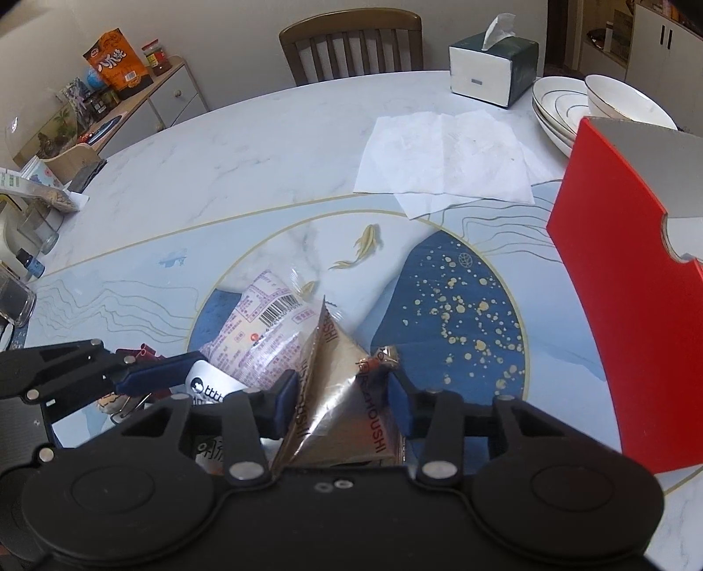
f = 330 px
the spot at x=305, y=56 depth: 87 cm.
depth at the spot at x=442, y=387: 19 cm.
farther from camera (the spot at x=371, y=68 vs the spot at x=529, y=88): The spot at x=371, y=68.
